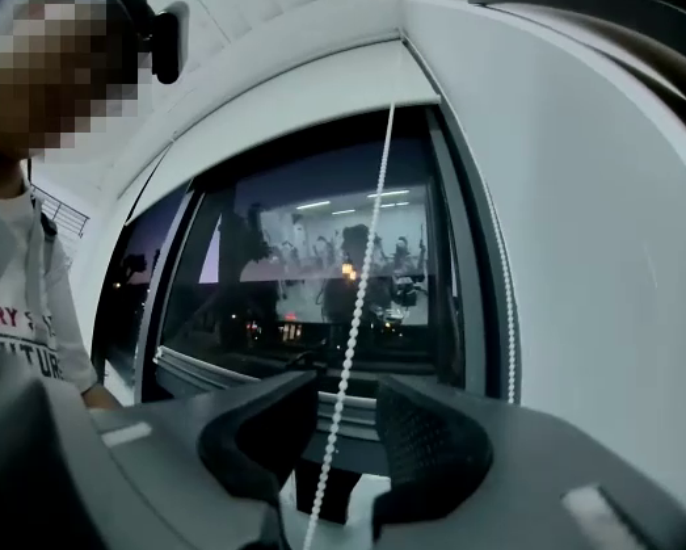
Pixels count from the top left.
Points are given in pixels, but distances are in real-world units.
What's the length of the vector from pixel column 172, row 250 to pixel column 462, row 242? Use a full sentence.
The estimated distance from pixel column 462, row 242 to pixel column 172, row 250 is 78.3 cm.
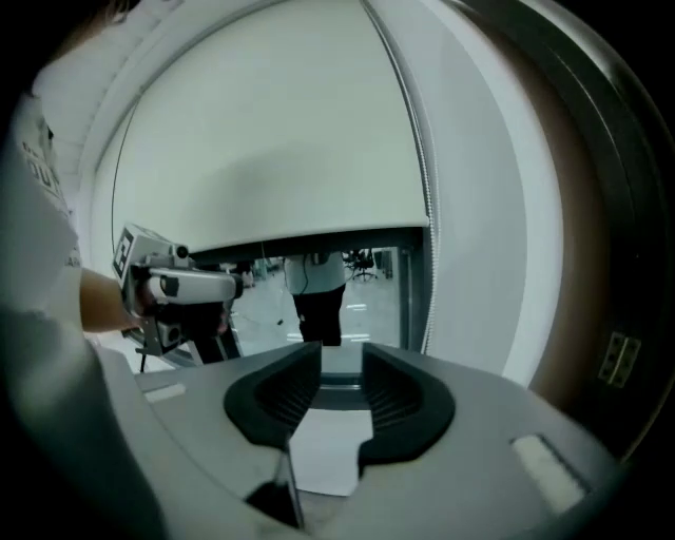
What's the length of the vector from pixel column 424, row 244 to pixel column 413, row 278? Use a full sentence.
The estimated distance from pixel column 413, row 278 to pixel column 424, row 244 is 12.3 cm.
